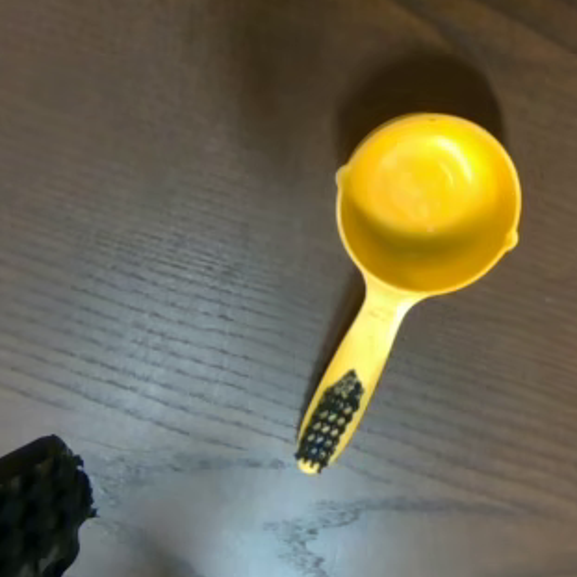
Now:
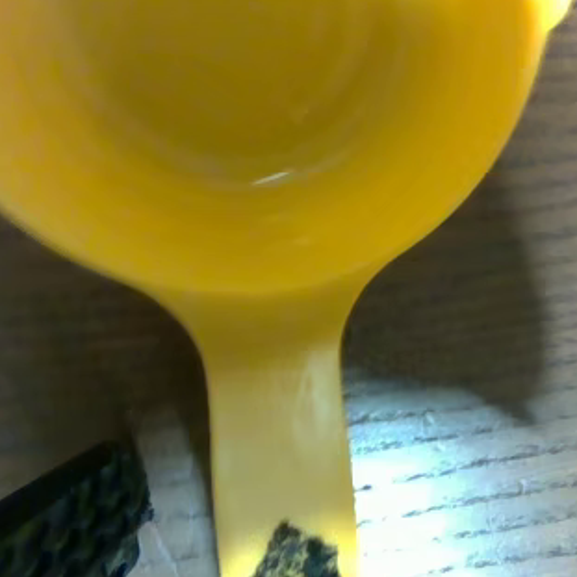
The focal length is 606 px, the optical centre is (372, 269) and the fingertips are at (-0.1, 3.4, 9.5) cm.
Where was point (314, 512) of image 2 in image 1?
[365, 370]
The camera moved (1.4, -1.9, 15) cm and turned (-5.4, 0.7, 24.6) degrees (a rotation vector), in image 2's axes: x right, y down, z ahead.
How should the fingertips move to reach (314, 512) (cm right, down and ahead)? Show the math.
In image 1: (365, 370)
Lens distortion: small
With the camera's turn undone = (365, 370) rotated by (5.4, -0.7, -24.6) degrees = (388, 309)
Disparity in y = 309 − 512 = -203 px
Pixels from centre = 309 − 269 = 40 px
Depth = (focal length × move down − pixels from centre × move ahead) / disparity = (606 × (-1.9) − 40 × 15) / (-203) = (-1151.4 − 600) / (-203) = -1751.4 / (-203) = 8.6 cm
Right of the camera = (x − centre x) × depth / focal length = (314 − 372) × 8.6 / 606 = -0.8 cm
Down from the camera = (y − centre y) × depth / focal length = (512 − 269) × 8.6 / 606 = 3.4 cm
Offset = (right, down, depth) − fingertips = (-0.8, 3.4, 8.6) − (-0.1, 3.4, 9.5) = (-0.7, 0.0, -0.9) cm
Would closing now pinch that exact spot? yes
